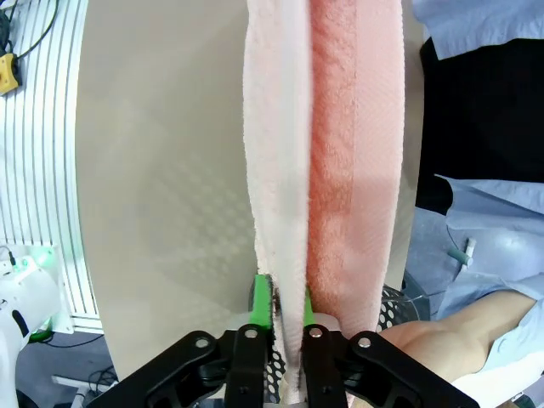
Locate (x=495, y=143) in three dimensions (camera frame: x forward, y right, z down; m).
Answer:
(0.354, 0.320, -0.096)

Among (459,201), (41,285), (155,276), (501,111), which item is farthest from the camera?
(41,285)

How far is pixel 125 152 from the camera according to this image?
0.432 meters

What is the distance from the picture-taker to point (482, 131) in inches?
14.77

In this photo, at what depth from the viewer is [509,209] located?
347 millimetres

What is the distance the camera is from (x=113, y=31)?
1.245 feet

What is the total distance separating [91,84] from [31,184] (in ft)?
1.054

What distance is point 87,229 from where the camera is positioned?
0.448 metres

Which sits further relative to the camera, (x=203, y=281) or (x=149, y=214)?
(x=203, y=281)

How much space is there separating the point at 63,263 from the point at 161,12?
1.871 ft

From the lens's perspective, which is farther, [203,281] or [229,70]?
[203,281]

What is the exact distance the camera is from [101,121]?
413 millimetres

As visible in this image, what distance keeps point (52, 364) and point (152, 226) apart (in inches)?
72.52

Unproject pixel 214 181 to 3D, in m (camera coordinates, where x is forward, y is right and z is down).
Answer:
(0.466, -0.091, -0.043)

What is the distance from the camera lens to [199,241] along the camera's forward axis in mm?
485

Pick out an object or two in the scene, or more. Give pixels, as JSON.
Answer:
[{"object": "towel", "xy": [341, 127]}]

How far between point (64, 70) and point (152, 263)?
0.452m

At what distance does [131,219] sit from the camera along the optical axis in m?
0.457
